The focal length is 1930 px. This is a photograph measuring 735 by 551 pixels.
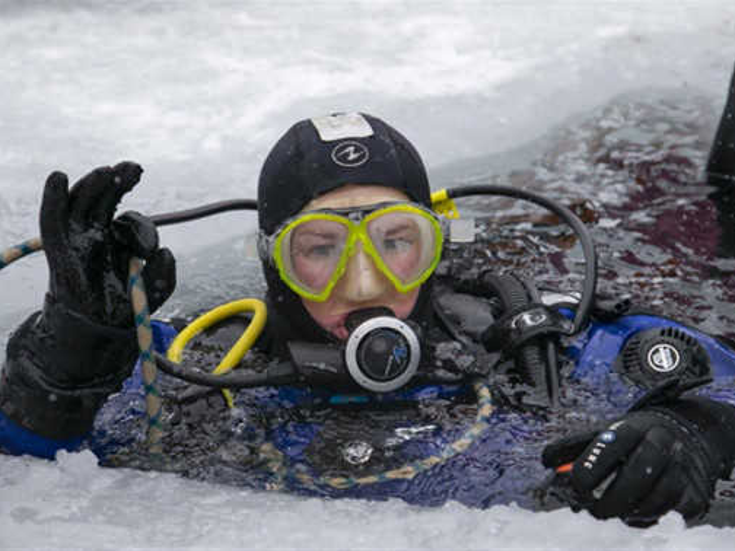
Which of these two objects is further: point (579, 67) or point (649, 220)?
point (579, 67)

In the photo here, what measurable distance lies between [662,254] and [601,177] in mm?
1684

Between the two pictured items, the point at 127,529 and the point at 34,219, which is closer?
the point at 127,529

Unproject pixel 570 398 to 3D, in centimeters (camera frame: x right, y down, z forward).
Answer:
(57, 35, 543)

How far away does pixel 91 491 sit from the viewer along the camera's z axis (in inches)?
165

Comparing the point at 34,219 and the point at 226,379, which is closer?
the point at 226,379

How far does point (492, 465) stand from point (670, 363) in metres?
0.80

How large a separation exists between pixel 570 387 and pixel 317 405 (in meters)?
0.75

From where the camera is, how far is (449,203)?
6.37 meters

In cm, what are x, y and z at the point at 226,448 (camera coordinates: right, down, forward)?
(-37, 45, 507)

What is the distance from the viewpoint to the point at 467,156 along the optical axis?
34.2 feet

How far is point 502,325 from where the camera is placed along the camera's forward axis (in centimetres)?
559

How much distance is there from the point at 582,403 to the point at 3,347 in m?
2.53

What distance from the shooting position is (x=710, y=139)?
35.8 ft

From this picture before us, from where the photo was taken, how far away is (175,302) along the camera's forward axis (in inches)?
313

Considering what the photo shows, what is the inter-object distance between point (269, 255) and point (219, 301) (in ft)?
8.36

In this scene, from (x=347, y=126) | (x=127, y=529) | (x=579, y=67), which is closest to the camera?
(x=127, y=529)

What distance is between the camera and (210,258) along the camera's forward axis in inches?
338

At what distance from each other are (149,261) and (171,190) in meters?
4.86

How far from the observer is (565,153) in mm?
10430

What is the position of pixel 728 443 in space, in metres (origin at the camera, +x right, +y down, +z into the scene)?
(0.86, 0.40, 4.62)

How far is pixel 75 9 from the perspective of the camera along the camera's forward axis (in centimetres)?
1522

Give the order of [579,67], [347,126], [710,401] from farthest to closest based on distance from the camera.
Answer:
1. [579,67]
2. [347,126]
3. [710,401]
